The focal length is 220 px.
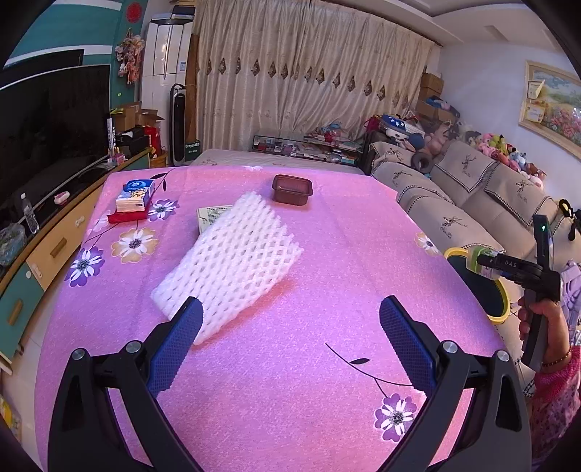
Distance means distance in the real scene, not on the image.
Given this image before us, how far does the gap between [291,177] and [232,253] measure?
267 mm

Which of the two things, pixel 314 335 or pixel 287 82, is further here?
pixel 287 82

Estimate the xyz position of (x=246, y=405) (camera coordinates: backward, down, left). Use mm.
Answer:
(-139, 131, 33)

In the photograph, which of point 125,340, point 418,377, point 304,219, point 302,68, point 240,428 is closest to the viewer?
point 418,377

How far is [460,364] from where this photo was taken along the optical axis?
5.1cm

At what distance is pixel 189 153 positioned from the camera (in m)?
2.275

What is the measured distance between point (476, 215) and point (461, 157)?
65.7 cm

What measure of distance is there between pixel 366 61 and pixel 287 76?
1027 mm

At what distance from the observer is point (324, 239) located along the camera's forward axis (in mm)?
325

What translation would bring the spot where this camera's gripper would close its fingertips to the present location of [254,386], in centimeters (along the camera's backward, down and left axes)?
(-2.3, 8.6, 2.8)

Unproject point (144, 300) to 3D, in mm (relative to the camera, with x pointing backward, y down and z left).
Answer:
(-194, 64, 152)

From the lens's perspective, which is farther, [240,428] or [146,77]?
[146,77]

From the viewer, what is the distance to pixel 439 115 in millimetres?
1787

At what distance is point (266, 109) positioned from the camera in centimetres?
250.7

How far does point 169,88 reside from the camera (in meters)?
1.745

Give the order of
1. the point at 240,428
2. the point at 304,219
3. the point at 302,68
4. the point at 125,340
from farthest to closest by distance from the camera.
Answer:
the point at 302,68, the point at 304,219, the point at 125,340, the point at 240,428

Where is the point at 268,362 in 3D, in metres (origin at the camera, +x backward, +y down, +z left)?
(-0.173, 0.107, 0.017)

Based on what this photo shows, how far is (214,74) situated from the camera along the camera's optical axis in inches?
81.48

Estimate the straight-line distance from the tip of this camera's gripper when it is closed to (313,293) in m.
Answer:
0.120

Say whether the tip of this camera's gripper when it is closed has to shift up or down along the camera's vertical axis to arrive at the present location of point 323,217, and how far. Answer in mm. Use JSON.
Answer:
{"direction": "up", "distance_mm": 72}

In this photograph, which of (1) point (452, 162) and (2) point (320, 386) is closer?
(2) point (320, 386)

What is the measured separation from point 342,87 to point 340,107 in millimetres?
277

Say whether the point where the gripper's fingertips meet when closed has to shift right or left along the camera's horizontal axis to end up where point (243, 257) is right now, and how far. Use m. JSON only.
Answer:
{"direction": "left", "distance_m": 0.041}

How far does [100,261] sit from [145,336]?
0.137 meters

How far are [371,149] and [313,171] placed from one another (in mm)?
1991

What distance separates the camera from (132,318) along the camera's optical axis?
0.571ft

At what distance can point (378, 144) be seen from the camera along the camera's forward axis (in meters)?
2.022
